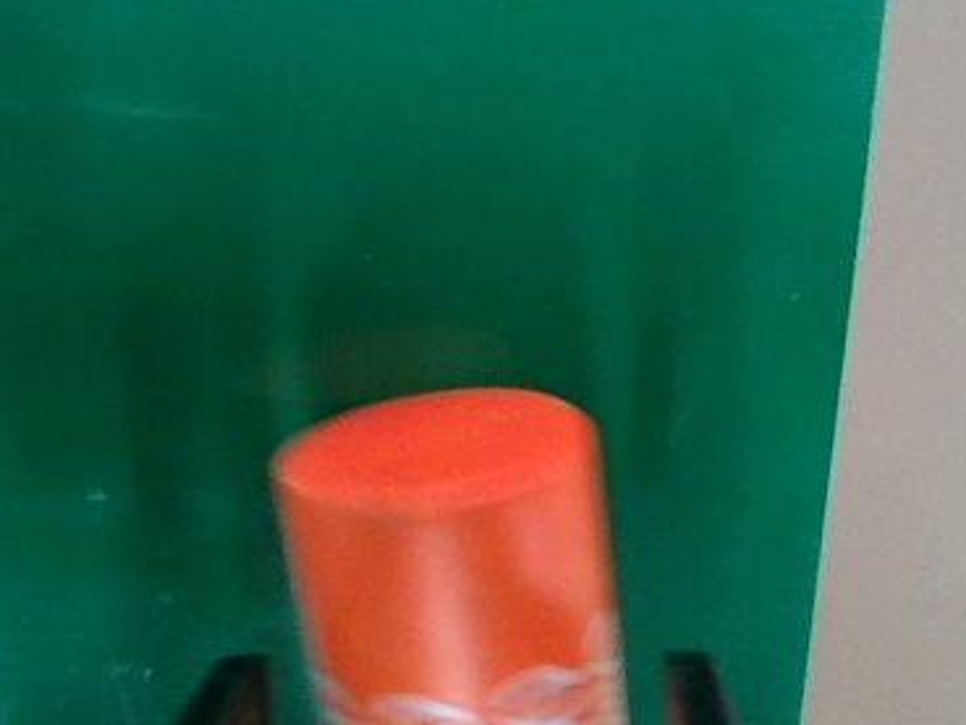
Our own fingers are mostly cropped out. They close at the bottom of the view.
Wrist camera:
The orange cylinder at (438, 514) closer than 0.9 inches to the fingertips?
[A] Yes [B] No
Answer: [B]
